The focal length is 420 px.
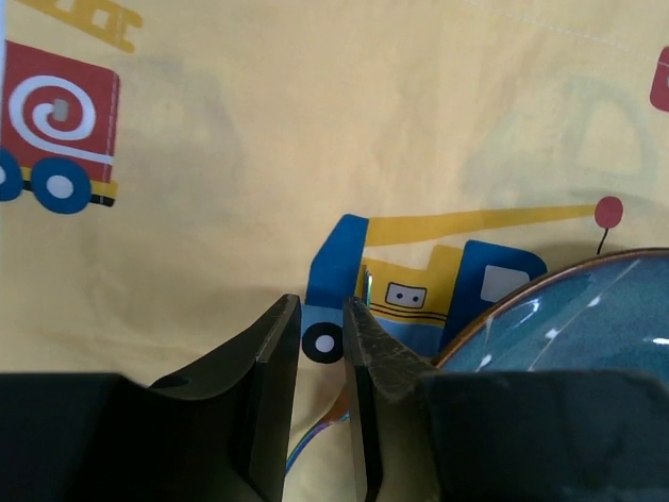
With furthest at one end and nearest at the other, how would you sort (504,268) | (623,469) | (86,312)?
(504,268)
(86,312)
(623,469)

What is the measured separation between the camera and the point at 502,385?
0.033 m

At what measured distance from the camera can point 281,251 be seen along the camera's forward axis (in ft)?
0.508

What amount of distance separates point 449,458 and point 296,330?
0.117m

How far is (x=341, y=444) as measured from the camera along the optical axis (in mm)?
174

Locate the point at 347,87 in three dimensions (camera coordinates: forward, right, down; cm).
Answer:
(14.8, 0.5, -5.8)

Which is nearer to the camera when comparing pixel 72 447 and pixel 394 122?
pixel 72 447

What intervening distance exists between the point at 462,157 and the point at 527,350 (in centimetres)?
8.1

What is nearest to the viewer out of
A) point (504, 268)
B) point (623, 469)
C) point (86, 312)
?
point (623, 469)

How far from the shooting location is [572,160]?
6.52 inches

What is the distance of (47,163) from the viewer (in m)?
0.137

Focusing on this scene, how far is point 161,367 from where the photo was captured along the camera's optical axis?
0.156m

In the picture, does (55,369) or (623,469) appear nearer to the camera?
(623,469)

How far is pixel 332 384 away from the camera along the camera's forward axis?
0.552 ft

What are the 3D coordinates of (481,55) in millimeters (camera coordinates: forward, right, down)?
(153, 54, -72)

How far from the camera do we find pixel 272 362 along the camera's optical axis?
0.303ft

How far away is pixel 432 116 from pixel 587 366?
0.412ft

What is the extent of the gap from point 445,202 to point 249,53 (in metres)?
0.088

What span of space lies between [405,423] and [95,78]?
146 mm

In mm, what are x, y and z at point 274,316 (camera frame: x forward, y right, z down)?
(118, -17, 19)

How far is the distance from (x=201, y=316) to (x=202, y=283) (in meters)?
0.013

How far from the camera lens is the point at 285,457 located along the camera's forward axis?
11.6 centimetres

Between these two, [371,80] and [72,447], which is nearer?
[72,447]
